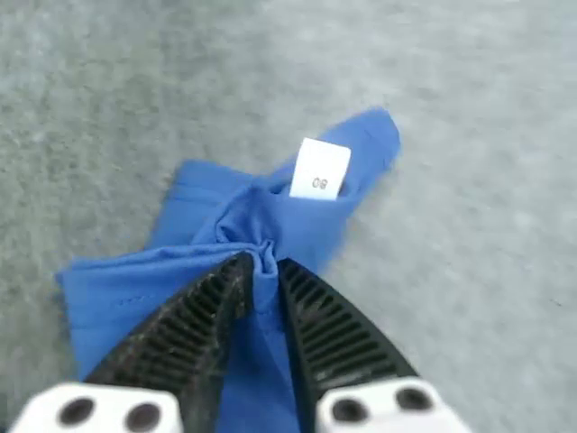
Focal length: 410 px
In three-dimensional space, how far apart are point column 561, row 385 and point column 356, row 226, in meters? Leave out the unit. 0.204
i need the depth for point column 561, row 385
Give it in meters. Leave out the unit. 0.283
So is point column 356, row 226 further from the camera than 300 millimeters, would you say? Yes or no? No
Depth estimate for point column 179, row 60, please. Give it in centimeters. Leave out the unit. 17.4
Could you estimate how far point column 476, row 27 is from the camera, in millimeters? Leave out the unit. 220
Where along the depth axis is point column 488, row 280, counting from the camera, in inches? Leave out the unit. 9.7
